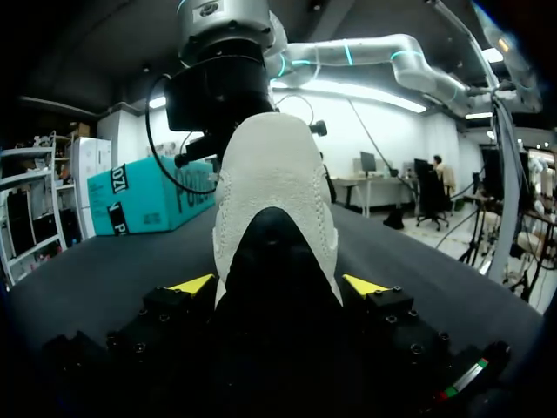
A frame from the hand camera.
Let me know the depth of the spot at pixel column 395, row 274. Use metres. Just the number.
0.139

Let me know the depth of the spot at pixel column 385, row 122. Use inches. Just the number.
129.2

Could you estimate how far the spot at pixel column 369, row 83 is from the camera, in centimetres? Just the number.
251.1

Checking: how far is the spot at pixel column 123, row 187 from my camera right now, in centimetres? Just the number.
29.3

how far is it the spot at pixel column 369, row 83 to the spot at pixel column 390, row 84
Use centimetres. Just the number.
54.4

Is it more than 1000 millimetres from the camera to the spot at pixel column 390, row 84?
Yes.

